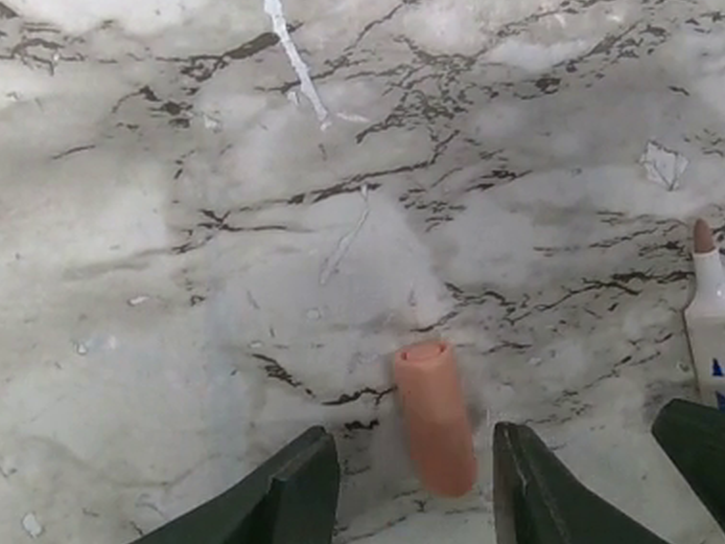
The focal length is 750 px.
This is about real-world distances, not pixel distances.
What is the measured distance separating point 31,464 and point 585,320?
113 millimetres

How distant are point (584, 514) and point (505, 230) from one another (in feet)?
0.236

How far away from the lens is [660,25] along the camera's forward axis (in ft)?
0.492

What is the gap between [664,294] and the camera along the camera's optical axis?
162 mm

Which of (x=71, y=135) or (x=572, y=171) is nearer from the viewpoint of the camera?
(x=71, y=135)

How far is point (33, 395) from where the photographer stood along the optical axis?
0.138 m

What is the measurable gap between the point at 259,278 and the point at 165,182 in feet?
0.076

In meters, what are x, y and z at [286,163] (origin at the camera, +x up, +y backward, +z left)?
(0.019, -0.140, 0.013)

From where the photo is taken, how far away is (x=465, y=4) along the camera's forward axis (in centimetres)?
14.1

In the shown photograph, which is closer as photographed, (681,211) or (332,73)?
(332,73)

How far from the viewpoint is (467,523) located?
0.163 meters

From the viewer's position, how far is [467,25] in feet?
0.465

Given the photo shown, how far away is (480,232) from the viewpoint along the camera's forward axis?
15.0 centimetres

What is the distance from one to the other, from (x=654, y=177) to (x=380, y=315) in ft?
0.214

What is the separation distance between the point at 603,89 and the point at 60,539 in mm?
136

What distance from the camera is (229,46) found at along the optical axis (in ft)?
0.440

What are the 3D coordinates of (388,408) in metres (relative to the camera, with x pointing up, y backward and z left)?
(-0.028, -0.153, -0.005)

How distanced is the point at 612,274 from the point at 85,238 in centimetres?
10.4

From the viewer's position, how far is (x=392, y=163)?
144 millimetres

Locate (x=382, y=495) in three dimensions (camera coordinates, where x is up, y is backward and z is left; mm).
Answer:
(-47, -156, -4)
